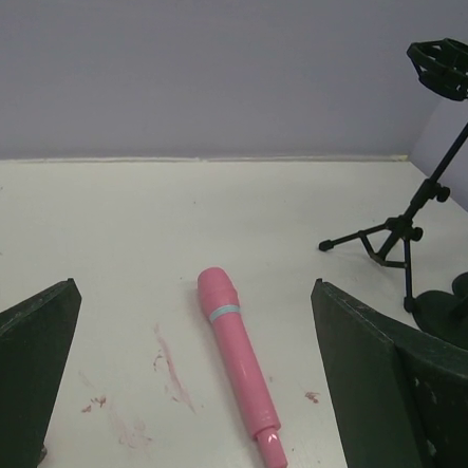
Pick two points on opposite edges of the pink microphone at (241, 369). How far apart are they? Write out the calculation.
Real size ≈ 3.2 cm
Opposite edges: (229, 374), (257, 365)
Size in the image = √((257 - 229)² + (374 - 365)²) = 29 px
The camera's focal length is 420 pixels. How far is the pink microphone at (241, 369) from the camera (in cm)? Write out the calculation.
Depth = focal length × real size / size in the image = 420 × 3.2 / 29 = 46.3 cm
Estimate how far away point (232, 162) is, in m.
0.800
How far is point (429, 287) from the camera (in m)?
0.651
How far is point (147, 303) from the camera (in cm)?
50.7
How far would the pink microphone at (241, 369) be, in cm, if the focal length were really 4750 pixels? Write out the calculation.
Depth = focal length × real size / size in the image = 4750 × 3.2 / 29 = 524.1 cm
